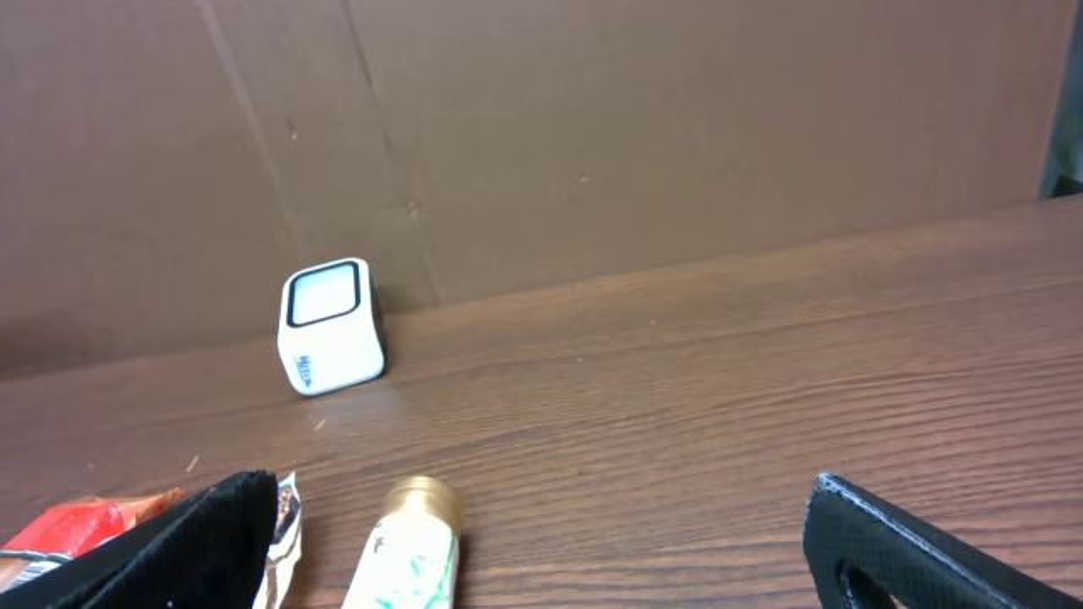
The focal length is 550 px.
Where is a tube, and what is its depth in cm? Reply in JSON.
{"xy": [408, 565], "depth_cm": 26.8}
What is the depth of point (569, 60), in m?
0.551
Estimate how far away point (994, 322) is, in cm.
41.9
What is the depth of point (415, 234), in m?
0.637
